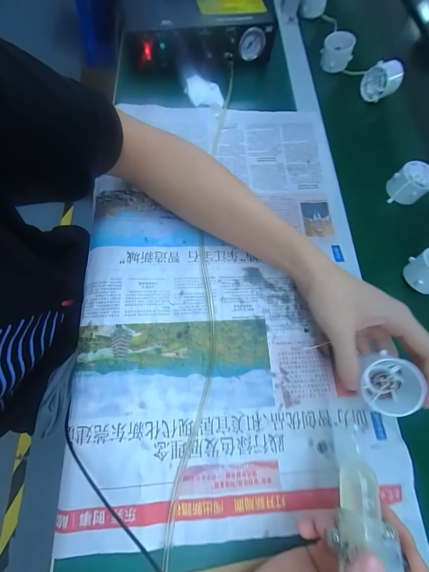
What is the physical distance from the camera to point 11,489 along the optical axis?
0.79 metres

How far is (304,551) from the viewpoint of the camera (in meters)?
0.22

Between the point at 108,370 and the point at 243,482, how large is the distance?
0.17 m

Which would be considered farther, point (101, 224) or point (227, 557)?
point (101, 224)

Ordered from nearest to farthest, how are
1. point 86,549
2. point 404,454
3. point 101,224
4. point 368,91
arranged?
point 86,549 → point 404,454 → point 101,224 → point 368,91

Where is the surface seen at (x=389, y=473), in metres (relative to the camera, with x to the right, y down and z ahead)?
(0.171, 0.183, 0.247)

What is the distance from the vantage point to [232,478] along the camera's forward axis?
0.24 metres

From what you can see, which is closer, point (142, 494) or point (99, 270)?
point (142, 494)

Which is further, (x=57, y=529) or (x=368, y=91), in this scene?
(x=368, y=91)

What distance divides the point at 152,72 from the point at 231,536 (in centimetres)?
64.4

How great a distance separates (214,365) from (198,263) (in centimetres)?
12.3

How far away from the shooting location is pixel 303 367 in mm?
281

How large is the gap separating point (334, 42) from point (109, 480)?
0.73 metres

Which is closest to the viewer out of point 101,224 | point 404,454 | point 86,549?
point 86,549

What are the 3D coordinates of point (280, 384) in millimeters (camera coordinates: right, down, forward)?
(71, 107, 275)

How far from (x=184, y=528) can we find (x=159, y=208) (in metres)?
0.34

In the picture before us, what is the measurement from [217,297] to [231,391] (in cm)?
10.6

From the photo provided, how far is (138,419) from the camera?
0.26m

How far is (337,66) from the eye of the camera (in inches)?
18.83

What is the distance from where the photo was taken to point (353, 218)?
104.0 cm

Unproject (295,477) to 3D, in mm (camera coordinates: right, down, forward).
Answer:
(79, 187, 247)

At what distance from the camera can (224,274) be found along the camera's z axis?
1.031 feet

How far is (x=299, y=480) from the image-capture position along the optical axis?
0.25 metres
